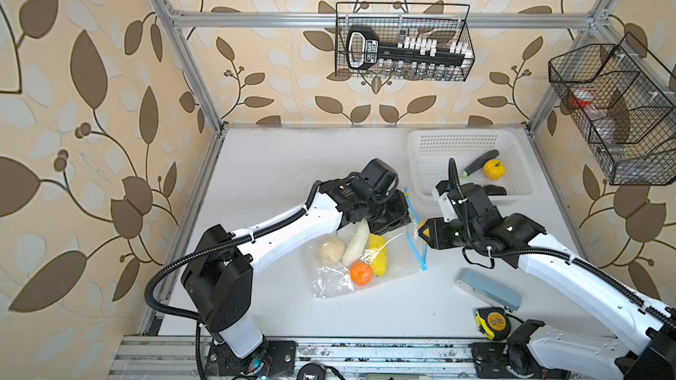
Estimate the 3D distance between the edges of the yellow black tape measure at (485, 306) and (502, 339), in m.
0.07
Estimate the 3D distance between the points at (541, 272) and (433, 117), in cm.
79.4
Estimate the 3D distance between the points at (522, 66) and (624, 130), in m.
0.37
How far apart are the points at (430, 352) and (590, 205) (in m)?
0.64
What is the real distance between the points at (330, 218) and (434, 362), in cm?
48.6
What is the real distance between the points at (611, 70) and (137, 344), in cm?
135.4
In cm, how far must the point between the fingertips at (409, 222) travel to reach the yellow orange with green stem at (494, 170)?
39.9
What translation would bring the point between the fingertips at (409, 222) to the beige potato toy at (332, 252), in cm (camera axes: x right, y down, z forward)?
-18.9, 9.2, 7.3
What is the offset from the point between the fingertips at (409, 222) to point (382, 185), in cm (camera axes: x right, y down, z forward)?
-7.8, -10.2, -15.4
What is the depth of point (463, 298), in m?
0.85
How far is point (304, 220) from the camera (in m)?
0.53
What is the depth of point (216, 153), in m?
1.17
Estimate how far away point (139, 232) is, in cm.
84.5
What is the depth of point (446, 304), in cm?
84.1
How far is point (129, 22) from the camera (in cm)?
80.4
